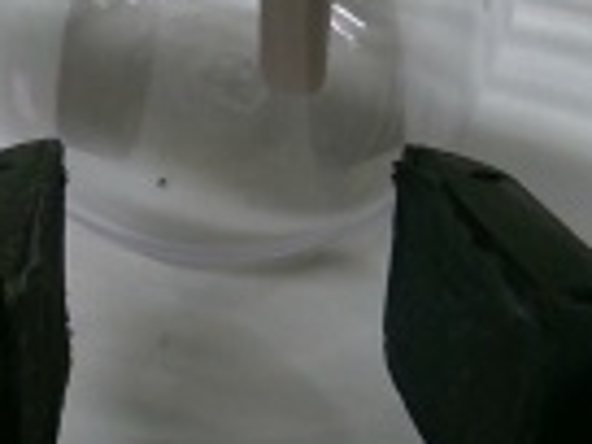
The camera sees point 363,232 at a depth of 122 mm.
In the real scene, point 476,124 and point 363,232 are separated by 35 mm, point to point.
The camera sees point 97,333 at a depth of 124 mm.
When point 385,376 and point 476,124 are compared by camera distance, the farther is point 476,124.
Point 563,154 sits 145 mm from the camera.
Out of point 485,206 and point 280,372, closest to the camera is point 485,206.
